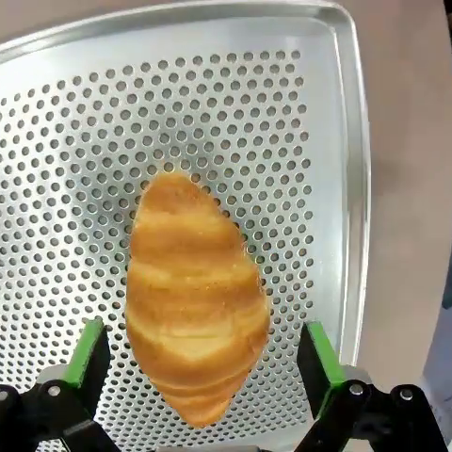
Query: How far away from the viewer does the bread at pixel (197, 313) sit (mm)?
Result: around 135 mm
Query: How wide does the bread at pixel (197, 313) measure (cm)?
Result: around 6.3 cm
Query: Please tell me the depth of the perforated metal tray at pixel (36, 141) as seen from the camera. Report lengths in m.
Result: around 0.149 m
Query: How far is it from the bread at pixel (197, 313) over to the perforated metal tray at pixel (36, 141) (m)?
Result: around 0.111 m
